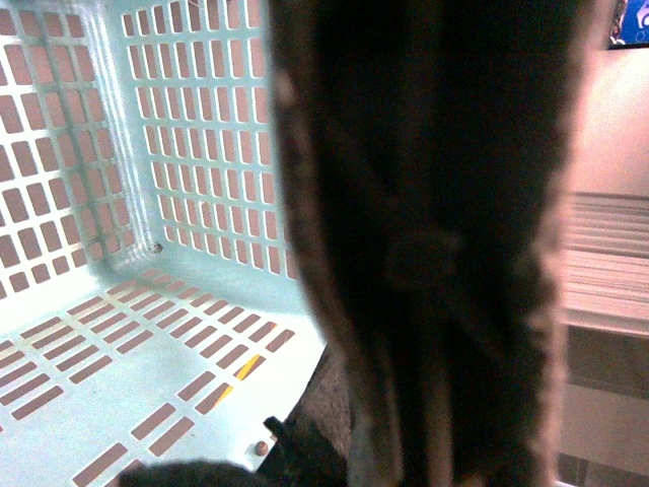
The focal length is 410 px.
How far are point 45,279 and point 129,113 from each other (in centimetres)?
13.3

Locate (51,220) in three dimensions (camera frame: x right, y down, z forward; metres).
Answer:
(-0.190, -0.020, 0.280)

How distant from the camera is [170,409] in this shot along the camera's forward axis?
216 millimetres

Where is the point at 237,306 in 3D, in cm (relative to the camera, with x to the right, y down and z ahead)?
(-6.0, 4.0, 28.3)

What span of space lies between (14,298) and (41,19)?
179 millimetres

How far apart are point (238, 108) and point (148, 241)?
0.467 ft

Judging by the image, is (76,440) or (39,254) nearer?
(76,440)

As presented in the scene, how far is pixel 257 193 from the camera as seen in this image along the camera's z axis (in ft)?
0.92

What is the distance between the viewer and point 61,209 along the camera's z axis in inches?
11.13

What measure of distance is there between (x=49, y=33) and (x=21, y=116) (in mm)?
54

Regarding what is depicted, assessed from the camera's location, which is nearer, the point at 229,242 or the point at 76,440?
the point at 76,440

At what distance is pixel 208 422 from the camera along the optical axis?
0.21 m

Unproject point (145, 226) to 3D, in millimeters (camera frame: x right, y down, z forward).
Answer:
(-145, -18, 326)

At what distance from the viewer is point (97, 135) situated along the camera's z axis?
0.29 metres

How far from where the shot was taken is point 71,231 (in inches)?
11.52

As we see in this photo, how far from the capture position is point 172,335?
0.865 ft

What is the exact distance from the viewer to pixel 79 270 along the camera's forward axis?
30.2 centimetres

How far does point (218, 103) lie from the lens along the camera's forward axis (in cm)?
26.5

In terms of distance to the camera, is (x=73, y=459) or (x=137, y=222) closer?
(x=73, y=459)

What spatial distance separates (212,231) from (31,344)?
137 millimetres

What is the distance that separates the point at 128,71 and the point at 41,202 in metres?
0.11
